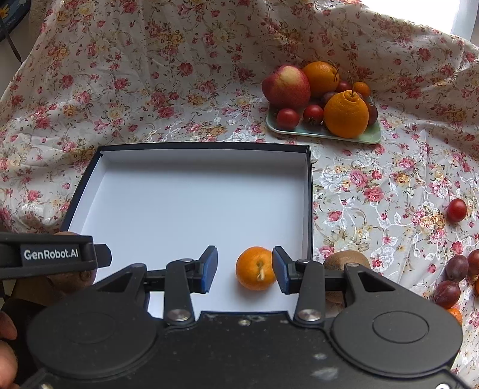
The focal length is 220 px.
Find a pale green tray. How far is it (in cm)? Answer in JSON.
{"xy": [371, 136], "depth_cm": 29.8}
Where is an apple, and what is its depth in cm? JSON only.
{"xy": [286, 87], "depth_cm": 28.6}
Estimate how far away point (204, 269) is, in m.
0.10
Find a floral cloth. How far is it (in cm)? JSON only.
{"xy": [150, 90], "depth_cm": 33.8}
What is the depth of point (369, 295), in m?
0.06
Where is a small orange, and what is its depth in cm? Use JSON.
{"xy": [255, 268], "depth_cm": 19.2}
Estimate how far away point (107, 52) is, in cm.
27.2
